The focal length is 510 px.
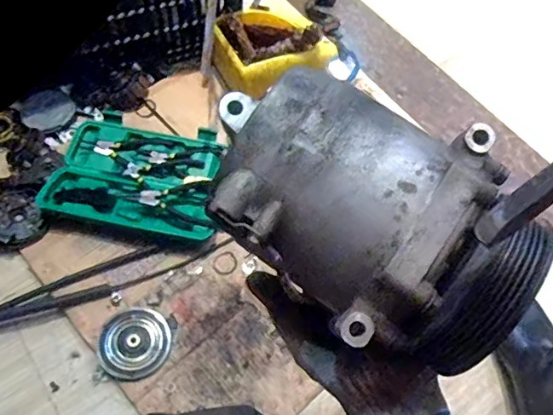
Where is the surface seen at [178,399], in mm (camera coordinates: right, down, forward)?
(-144, 282, 749)

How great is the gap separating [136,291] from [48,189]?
255 millimetres

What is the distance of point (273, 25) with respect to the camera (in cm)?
101.9

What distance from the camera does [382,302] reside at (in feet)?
0.914

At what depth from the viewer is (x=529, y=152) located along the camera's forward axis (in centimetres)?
103.4

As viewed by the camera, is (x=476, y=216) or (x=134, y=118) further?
(x=134, y=118)

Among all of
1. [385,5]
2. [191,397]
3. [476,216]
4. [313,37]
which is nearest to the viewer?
[476,216]

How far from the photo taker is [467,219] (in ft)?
0.864

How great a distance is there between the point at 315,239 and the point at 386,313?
5.6cm

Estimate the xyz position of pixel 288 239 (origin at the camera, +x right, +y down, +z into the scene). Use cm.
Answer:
(0.7, 1.7, 28.1)

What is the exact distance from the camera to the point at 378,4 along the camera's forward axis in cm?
256.9

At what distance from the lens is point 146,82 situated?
3.431 feet

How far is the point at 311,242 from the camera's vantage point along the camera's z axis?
0.909 ft

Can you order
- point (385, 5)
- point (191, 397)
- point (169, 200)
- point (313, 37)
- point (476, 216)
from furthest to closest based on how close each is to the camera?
1. point (385, 5)
2. point (313, 37)
3. point (169, 200)
4. point (191, 397)
5. point (476, 216)

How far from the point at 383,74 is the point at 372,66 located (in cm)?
3.1

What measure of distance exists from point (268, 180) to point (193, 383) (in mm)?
579

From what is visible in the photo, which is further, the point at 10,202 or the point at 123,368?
the point at 10,202

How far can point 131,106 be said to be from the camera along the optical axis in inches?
40.12

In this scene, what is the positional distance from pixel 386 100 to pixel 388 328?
89.2cm

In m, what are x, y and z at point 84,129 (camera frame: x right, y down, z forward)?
(-0.367, -0.148, 0.977)

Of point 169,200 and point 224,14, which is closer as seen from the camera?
point 169,200

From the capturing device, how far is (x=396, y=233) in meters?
0.259

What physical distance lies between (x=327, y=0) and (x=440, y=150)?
1056 mm
